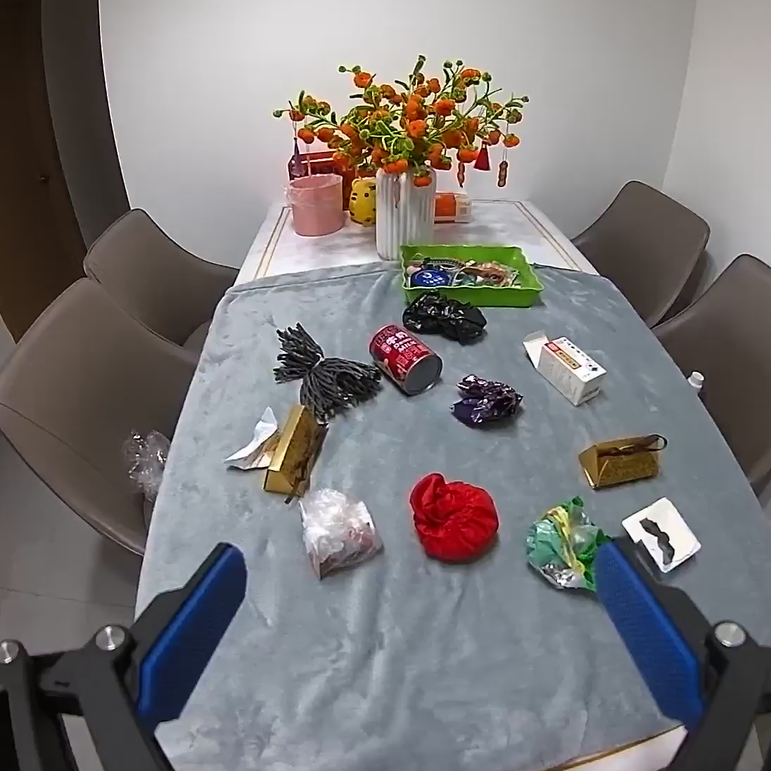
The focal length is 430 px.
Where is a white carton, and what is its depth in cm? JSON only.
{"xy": [565, 367], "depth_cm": 55.2}
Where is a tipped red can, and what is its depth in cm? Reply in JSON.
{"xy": [404, 360], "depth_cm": 53.7}
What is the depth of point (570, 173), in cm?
110.1
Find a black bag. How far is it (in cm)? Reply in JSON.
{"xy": [443, 318], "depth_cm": 62.2}
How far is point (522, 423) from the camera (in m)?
0.541
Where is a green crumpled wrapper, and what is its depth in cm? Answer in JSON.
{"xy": [561, 546], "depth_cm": 37.5}
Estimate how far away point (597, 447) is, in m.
0.461
